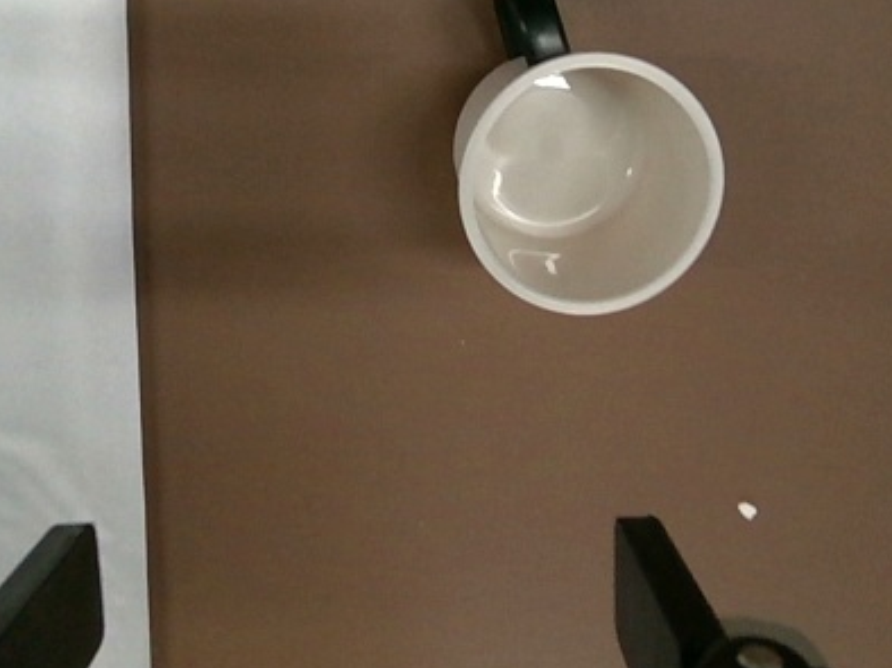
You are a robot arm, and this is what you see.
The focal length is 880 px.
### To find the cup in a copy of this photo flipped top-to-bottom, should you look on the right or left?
Right.

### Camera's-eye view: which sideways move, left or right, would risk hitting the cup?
Right.

